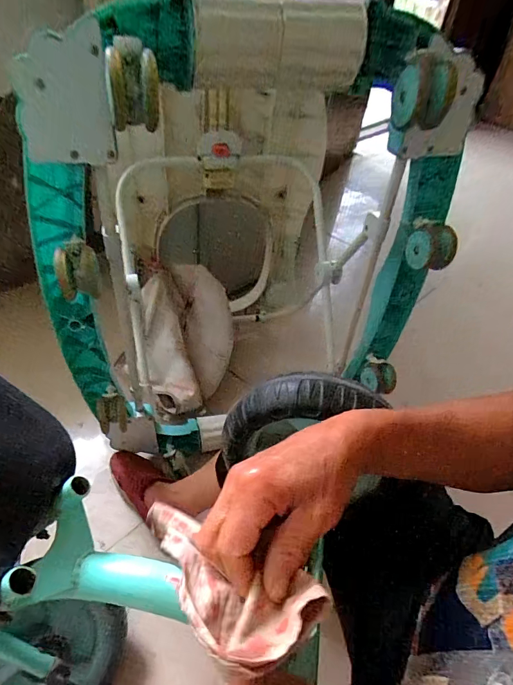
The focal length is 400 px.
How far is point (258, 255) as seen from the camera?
1005 millimetres

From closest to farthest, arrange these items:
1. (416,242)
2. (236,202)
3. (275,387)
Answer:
(275,387)
(416,242)
(236,202)

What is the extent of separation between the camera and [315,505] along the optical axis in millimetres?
220

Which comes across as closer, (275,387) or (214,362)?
(275,387)

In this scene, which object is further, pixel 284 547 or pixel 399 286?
pixel 399 286

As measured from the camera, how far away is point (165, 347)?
34.16 inches

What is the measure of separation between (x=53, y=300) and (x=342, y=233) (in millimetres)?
1222

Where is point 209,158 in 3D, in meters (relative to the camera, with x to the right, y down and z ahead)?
(-0.093, -0.320, 0.786)

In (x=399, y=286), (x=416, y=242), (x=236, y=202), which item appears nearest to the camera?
(x=416, y=242)

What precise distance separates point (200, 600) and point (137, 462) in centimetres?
60.0

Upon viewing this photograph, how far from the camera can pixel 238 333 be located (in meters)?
1.056

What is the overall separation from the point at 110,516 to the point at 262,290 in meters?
0.680

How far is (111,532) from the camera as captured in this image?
68.9cm

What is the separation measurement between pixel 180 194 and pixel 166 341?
0.291 m

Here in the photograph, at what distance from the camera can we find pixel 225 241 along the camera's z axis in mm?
964

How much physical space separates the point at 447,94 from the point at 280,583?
0.570 metres

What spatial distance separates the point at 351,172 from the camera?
2270mm

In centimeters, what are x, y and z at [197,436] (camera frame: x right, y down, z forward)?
(-12.8, 19.9, 79.1)

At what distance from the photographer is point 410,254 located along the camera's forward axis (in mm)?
638

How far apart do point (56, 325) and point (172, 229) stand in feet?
1.376

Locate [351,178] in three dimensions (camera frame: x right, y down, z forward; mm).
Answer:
(470, -807, 2278)

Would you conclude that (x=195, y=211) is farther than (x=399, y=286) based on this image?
Yes

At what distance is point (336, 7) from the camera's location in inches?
19.13
